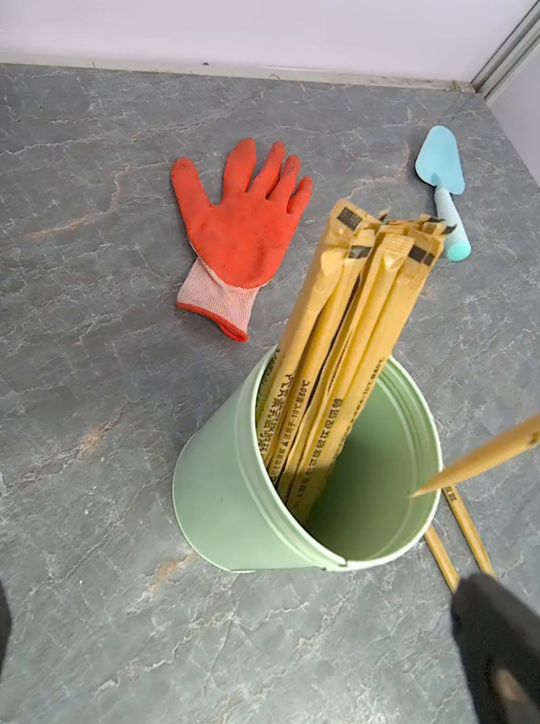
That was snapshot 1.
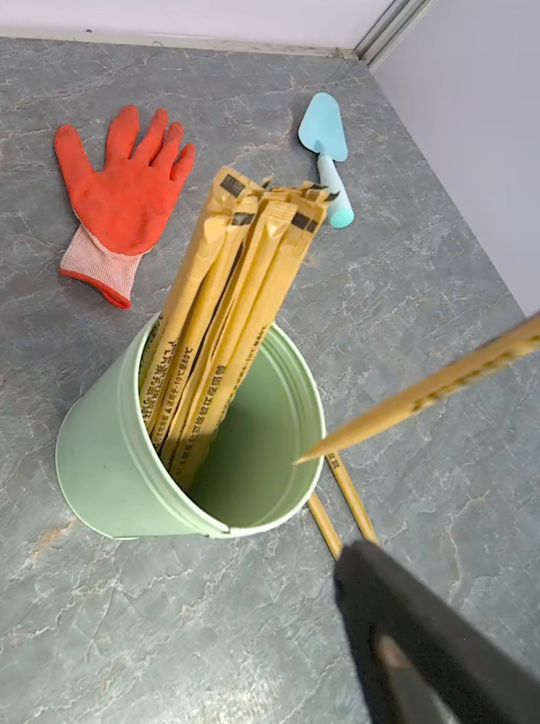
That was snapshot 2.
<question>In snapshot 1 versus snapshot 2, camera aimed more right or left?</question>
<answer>Left</answer>
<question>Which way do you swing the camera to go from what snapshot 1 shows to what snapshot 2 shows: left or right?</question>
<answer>Right</answer>
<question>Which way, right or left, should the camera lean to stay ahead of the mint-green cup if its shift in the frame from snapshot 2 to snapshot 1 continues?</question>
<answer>Right</answer>
